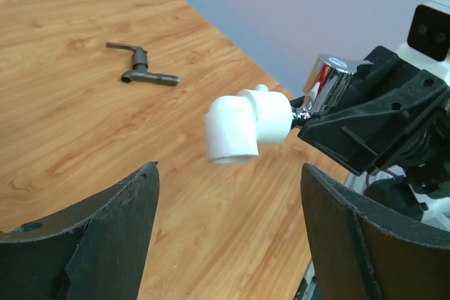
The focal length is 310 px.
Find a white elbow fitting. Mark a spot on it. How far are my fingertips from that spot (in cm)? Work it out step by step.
Where the fingertips would meet: at (229, 168), depth ≈ 14.9 cm
White elbow fitting: at (248, 118), depth ≈ 19.3 cm
Forward = object depth - fingertip depth = 19.3 - 14.9 = 4.4 cm
Right of the fingertips ≈ 1.2 cm
Down from the fingertips ≈ -2.6 cm
Straight-line distance = sqrt(forward^2 + right^2 + down^2) = sqrt(4.4^2 + 1.2^2 + (-2.6)^2) = 5.2 cm
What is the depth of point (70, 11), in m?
0.594
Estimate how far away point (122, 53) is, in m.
0.590
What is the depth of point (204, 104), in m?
0.612
